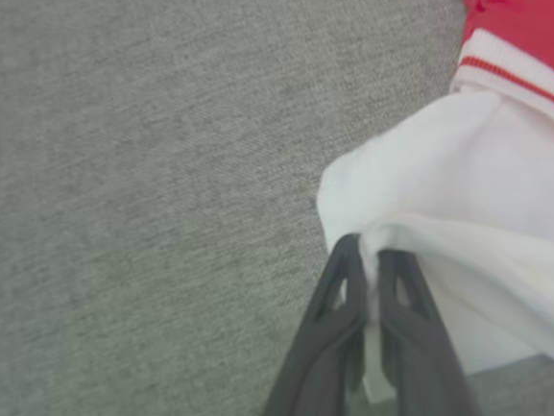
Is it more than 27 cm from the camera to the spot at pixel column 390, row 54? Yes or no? no
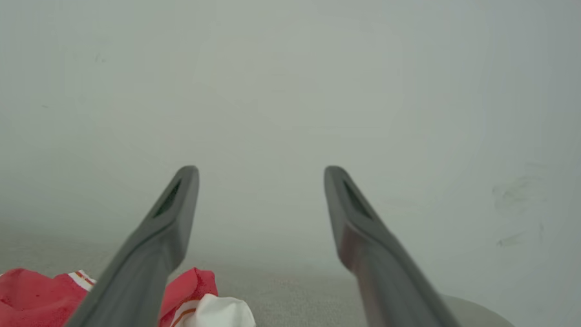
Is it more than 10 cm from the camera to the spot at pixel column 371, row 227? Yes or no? no
